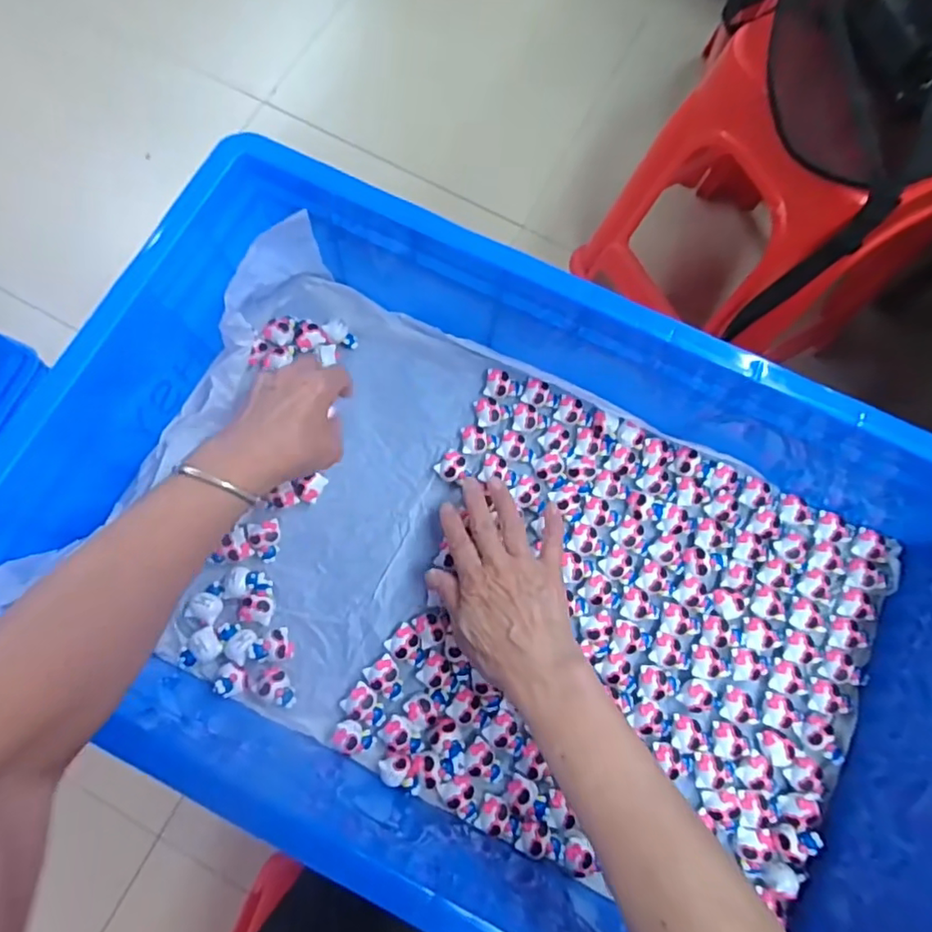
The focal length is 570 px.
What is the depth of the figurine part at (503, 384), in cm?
51.9
